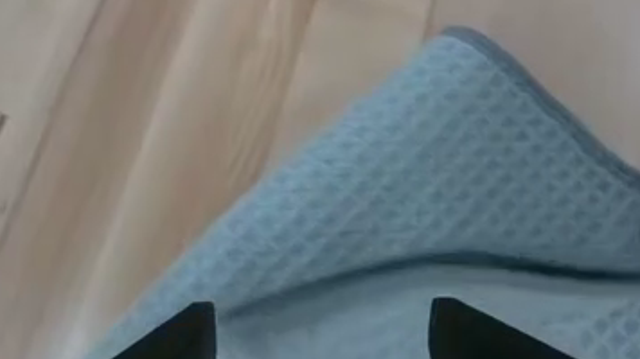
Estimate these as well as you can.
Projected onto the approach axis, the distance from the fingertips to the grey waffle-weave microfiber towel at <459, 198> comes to 8.9cm.
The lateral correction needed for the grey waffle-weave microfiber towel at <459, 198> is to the right.
